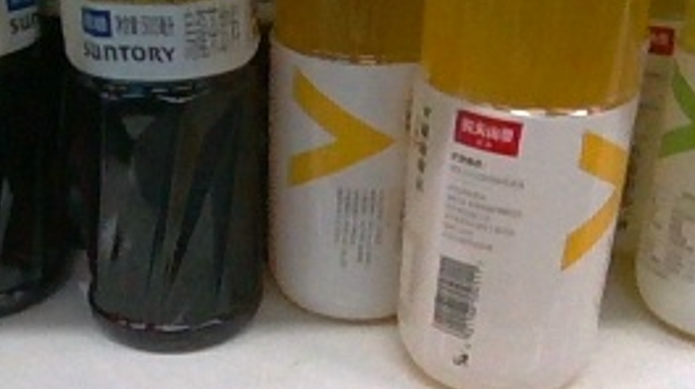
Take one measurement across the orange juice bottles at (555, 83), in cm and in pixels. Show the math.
True size ≈ 6.5 cm
Endpoints: (418, 67), (638, 94)
Size in pixels = √((638 − 418)² + (94 − 67)²) = 222 px
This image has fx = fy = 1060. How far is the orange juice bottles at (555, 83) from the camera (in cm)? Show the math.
Depth = focal length × true size / size in pixels = 1060 × 6.5 / 222 = 31.0 cm
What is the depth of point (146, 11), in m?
0.310
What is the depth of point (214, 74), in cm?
32.9
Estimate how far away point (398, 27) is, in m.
0.328
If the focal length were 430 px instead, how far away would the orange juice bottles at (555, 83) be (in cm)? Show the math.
Depth = focal length × true size / size in pixels = 430 × 6.5 / 222 = 12.6 cm
